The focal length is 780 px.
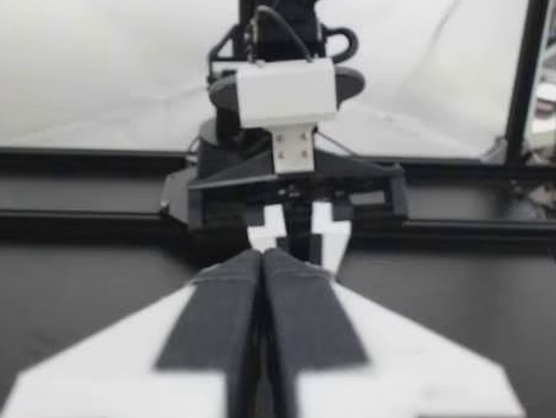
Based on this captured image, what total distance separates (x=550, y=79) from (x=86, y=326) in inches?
30.89

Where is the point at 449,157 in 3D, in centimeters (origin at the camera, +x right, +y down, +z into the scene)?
(19.3, -5.8, 87.7)

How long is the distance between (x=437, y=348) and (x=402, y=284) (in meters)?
0.607

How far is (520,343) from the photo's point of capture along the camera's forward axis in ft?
1.985

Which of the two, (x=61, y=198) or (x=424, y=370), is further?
(x=61, y=198)

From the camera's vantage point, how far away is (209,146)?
700mm

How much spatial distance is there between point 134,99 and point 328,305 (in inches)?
32.67

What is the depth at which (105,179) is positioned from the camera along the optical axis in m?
0.809

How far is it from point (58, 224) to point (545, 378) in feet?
1.462

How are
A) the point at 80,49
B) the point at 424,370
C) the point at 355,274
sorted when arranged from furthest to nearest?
the point at 80,49, the point at 355,274, the point at 424,370

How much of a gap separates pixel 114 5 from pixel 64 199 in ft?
0.743

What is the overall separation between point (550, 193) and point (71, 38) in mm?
550

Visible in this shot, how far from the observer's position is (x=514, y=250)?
730 millimetres

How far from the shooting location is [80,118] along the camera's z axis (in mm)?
888

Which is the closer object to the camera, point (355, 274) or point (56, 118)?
point (355, 274)

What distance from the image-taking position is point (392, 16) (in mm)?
875

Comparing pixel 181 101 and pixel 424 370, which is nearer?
pixel 424 370

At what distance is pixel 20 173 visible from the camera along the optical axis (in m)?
0.816

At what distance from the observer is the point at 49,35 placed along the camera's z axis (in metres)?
0.842

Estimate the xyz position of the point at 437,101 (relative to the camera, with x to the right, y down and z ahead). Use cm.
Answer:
(18.6, -12.5, 90.9)

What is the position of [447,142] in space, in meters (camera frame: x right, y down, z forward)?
(0.201, -0.079, 0.927)

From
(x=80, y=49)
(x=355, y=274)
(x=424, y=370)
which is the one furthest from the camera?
(x=80, y=49)

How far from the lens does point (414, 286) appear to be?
0.670 m
